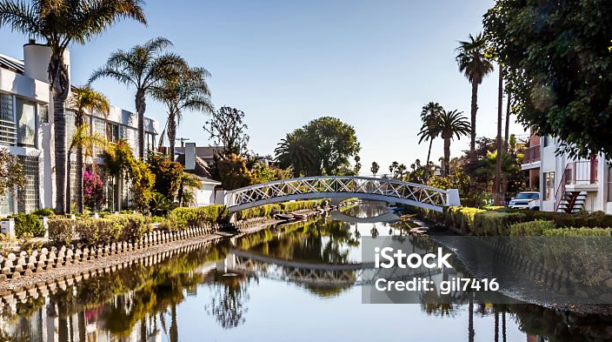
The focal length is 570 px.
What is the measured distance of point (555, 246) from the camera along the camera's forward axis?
16187 mm

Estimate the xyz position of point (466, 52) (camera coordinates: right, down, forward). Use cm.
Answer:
(1262, -932, 4649)

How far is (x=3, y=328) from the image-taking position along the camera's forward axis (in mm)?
12478

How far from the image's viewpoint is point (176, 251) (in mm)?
29625

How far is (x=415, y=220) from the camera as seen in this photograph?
5526 centimetres

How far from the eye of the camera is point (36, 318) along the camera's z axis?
13.5m

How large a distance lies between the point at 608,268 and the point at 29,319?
13.9 metres

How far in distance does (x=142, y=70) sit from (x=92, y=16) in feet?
39.0

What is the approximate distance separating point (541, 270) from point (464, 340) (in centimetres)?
647

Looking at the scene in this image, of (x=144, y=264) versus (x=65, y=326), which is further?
(x=144, y=264)

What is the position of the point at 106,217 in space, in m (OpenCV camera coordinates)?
(-8.80, 2.07, 24.83)

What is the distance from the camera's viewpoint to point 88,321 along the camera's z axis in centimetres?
1352

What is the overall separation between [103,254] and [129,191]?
514 inches

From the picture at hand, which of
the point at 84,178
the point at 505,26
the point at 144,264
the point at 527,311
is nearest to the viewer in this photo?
the point at 527,311

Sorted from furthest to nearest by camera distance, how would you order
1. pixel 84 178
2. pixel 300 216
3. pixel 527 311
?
1. pixel 300 216
2. pixel 84 178
3. pixel 527 311

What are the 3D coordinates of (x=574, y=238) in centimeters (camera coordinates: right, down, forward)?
(685, 172, 1507)

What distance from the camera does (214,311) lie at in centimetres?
1532

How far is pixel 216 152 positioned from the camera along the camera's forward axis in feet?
179

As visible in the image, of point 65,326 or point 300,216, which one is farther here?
point 300,216

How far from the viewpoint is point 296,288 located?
67.1 feet

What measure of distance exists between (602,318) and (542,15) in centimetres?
765

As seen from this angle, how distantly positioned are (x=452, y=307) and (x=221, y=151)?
42.4 metres

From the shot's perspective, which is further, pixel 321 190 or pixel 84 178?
pixel 321 190
